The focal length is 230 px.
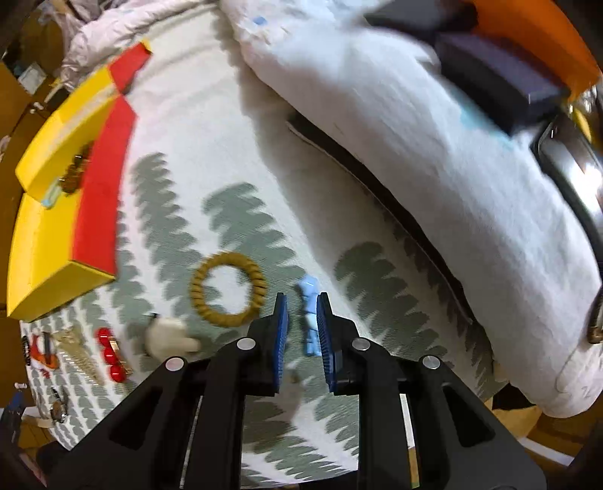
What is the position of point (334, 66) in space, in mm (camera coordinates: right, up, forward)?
(26, 125, 129)

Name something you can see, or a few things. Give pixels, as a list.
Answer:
- blue clip (311, 320)

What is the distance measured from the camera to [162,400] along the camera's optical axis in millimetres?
47

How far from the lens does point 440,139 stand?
3.54 inches

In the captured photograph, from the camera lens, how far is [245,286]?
0.166 metres

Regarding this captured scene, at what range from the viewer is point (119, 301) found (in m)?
0.165

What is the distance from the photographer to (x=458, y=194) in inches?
3.51

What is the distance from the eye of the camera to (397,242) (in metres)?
0.179

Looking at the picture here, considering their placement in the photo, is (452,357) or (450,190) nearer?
(450,190)

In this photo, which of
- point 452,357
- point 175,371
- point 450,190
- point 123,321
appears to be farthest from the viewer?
point 123,321

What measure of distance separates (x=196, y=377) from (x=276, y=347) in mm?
32

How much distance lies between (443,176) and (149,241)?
8.76 inches

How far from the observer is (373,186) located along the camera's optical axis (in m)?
0.193

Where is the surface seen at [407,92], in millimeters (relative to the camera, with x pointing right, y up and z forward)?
(60, 82, 98)

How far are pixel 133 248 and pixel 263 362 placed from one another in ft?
0.589

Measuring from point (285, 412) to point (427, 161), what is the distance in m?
0.183

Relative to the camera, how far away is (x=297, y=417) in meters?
0.135

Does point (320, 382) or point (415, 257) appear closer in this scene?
point (320, 382)
